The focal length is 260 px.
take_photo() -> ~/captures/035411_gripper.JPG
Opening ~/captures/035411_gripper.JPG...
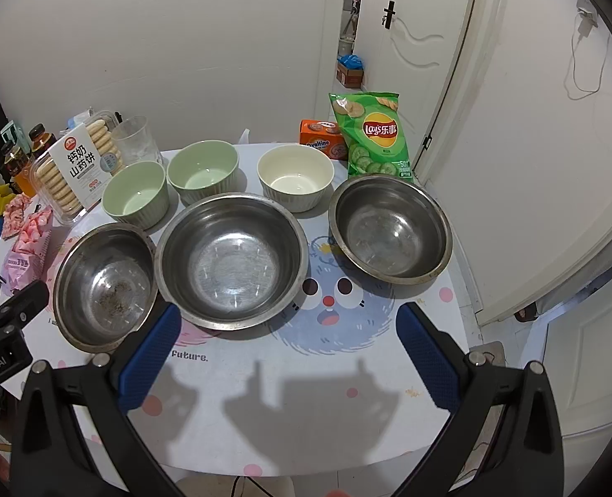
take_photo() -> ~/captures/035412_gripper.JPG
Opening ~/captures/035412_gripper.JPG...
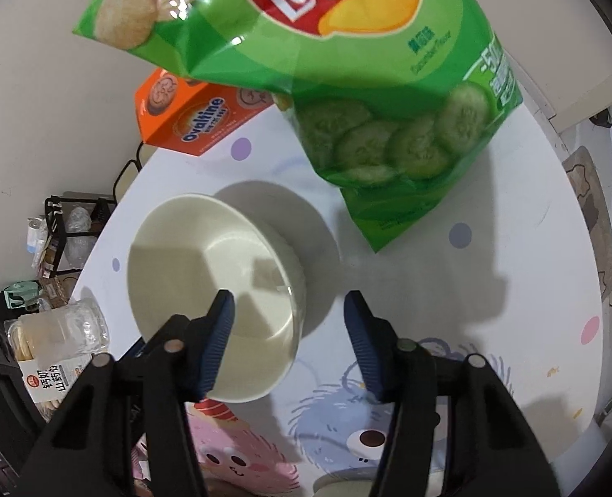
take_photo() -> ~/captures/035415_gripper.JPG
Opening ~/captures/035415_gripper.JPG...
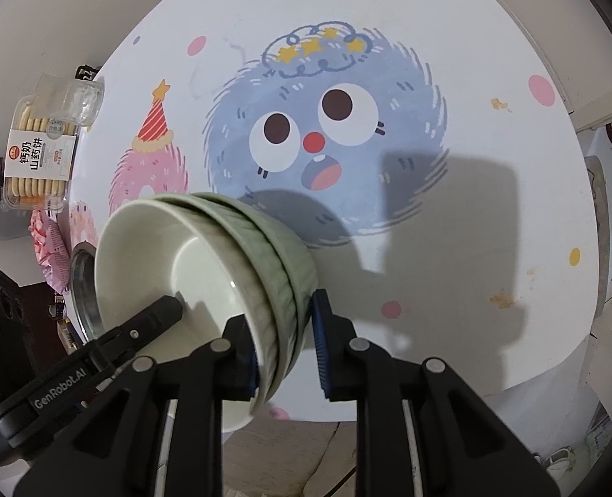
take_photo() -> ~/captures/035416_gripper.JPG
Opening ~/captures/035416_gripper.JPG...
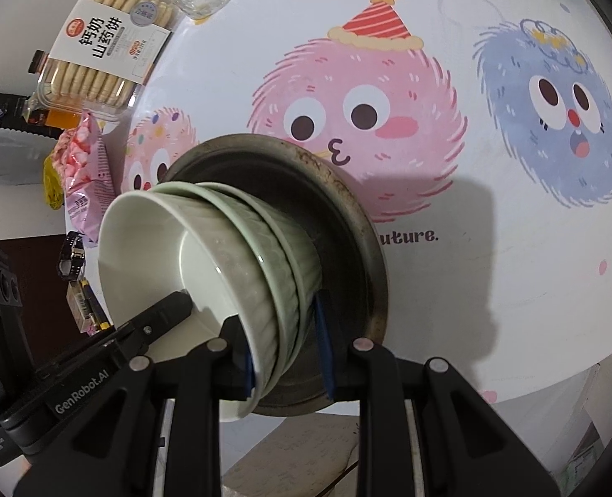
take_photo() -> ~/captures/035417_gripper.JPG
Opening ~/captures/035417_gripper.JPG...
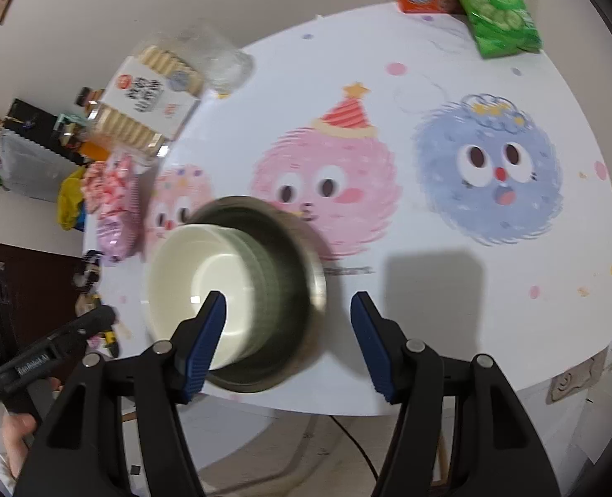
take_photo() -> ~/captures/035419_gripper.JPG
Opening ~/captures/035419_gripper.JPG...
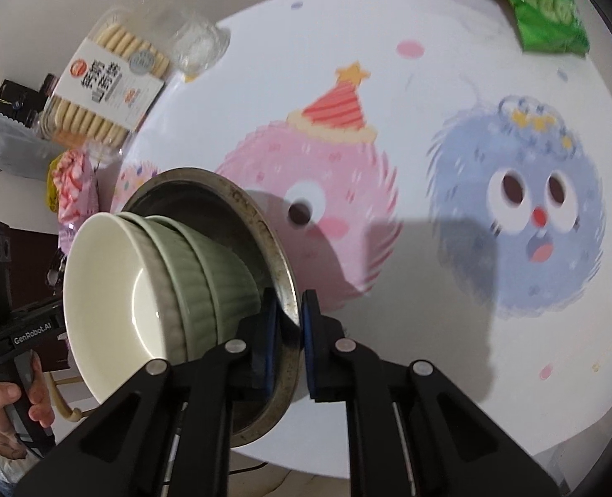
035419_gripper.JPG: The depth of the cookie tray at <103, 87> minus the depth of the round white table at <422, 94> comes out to 4 cm.
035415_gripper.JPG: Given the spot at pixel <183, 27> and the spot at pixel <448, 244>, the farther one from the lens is the spot at pixel <183, 27>.
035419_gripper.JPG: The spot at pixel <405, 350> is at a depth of 16 cm.
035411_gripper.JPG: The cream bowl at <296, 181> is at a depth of 42 cm.
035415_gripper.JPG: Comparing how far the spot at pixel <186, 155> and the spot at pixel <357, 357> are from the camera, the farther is the spot at pixel <186, 155>.
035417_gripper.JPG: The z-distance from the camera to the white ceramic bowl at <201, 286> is 23 cm.
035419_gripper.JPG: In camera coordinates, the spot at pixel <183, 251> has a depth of 11 cm.
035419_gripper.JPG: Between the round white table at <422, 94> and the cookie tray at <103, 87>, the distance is 37 cm.
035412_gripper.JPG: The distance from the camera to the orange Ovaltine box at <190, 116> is 12 cm.
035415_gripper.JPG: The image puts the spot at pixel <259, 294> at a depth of 9 cm.
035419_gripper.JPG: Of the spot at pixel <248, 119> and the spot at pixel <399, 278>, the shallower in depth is the spot at pixel <399, 278>.
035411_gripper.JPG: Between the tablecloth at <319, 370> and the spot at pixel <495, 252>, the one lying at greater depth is the spot at pixel <495, 252>.
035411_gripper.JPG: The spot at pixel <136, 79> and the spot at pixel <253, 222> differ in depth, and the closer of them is the spot at pixel <253, 222>.
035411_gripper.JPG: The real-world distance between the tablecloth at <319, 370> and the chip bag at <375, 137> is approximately 34 cm.
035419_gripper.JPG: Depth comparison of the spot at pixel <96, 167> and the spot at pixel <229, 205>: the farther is the spot at pixel <96, 167>.
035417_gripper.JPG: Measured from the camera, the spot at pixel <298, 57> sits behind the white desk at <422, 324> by 8 cm.
